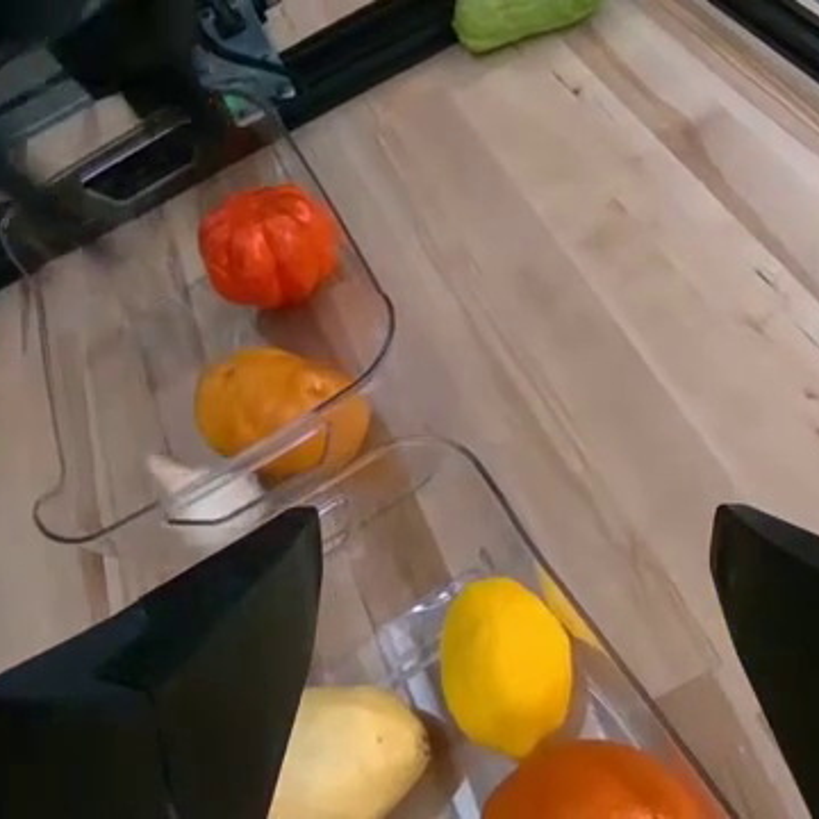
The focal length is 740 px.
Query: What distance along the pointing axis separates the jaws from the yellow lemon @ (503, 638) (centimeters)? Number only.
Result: 13.7
